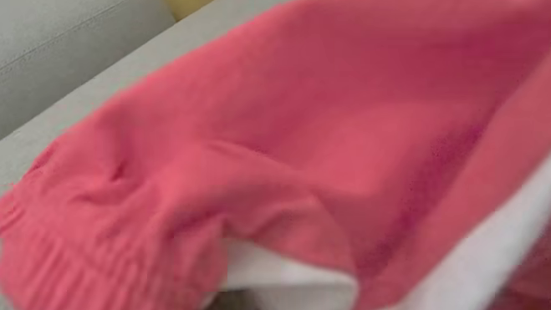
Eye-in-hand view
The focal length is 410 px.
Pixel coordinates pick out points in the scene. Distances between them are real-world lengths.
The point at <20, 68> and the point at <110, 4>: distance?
16.0 cm

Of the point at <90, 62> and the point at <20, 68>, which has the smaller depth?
the point at <20, 68>

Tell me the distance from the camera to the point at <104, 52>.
48.8 cm

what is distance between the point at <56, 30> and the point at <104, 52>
6.5 cm

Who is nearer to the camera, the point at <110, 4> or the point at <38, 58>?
the point at <38, 58>

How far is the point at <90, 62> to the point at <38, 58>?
6.6 cm

